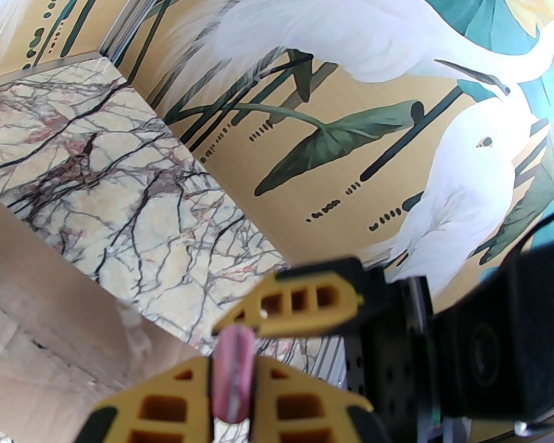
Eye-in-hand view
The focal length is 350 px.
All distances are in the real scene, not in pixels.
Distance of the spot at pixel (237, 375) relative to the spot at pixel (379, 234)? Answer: Roughly 0.609 m.
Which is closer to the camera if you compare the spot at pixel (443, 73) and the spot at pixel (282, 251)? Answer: The spot at pixel (443, 73).
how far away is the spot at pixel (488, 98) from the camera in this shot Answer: 0.451 m, roughly.
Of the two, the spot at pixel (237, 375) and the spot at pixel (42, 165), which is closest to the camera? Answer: The spot at pixel (237, 375) is closer.
